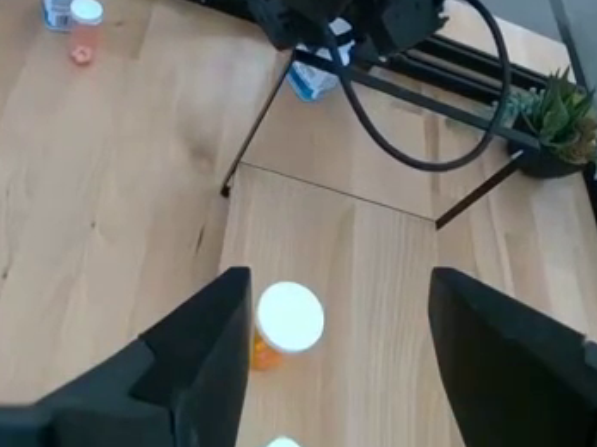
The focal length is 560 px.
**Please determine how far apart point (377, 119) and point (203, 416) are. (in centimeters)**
Around 59.3 cm.

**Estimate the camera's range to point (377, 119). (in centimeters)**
Around 64.1 cm.

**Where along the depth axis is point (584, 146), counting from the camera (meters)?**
Around 0.616 m.

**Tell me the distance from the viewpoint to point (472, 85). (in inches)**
Around 28.1 in.

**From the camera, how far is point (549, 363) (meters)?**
Around 0.071 m.

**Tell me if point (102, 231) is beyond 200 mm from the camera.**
Yes.

